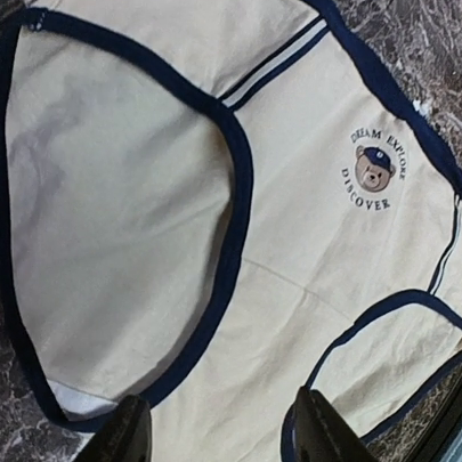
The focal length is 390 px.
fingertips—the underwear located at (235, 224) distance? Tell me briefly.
Measured at the fingertips, my distance to the underwear located at (235, 224) is 77 mm.
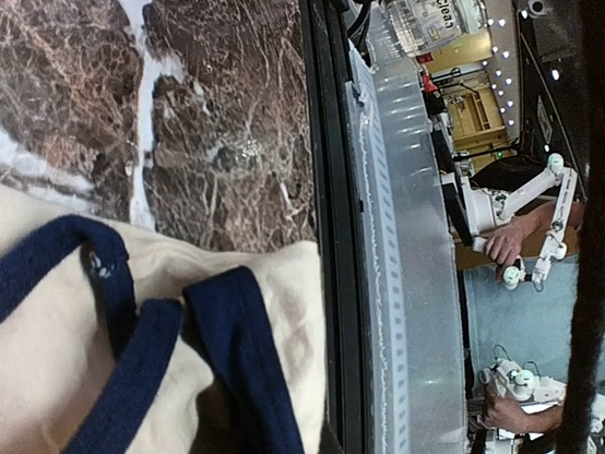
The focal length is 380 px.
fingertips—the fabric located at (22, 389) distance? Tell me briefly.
Measured at the fingertips, my distance to the fabric located at (22, 389) is 69 mm.
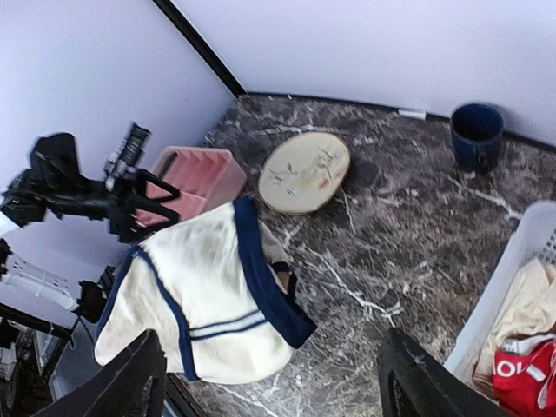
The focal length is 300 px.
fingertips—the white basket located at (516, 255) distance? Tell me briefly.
Measured at the fingertips, my distance to the white basket located at (516, 255) is 316 mm.
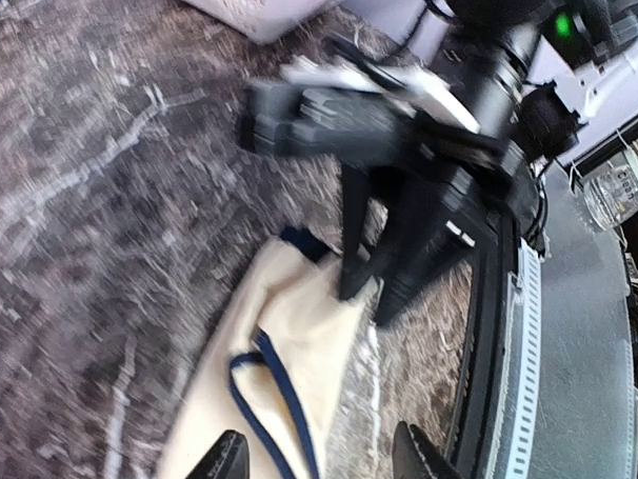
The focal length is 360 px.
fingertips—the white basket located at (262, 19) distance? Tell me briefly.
Measured at the fingertips, my distance to the white basket located at (262, 19) is 372 mm.
